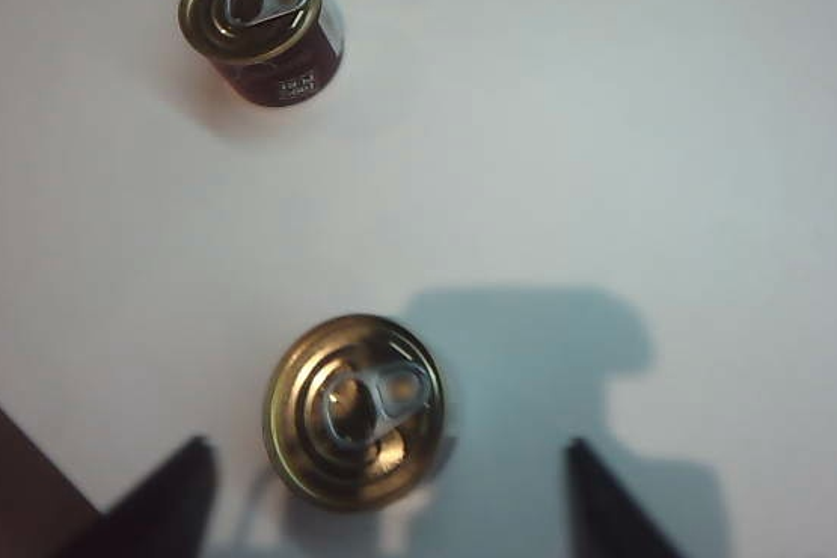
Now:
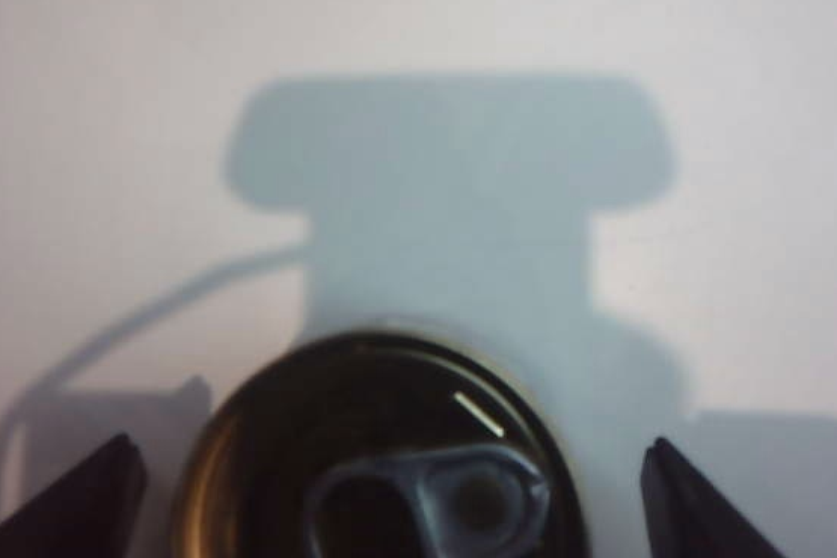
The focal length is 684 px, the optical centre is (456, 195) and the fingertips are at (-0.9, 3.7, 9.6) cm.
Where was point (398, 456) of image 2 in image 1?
[366, 370]
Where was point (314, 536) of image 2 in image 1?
[327, 411]
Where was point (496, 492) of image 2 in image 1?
[408, 382]
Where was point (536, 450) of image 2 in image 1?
[425, 365]
